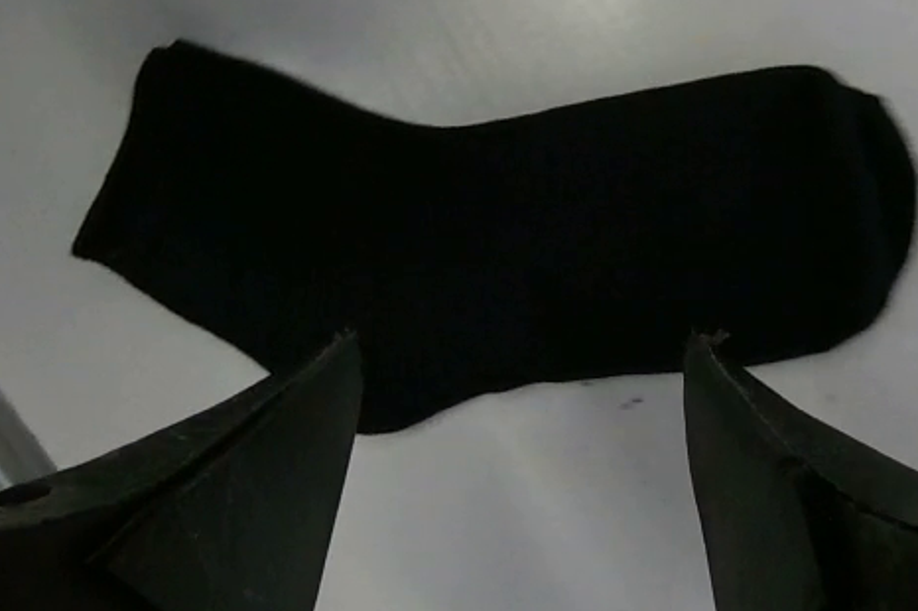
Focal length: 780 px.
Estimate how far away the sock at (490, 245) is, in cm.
24.6
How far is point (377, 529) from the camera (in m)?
0.259
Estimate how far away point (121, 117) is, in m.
0.243
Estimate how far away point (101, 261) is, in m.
0.250
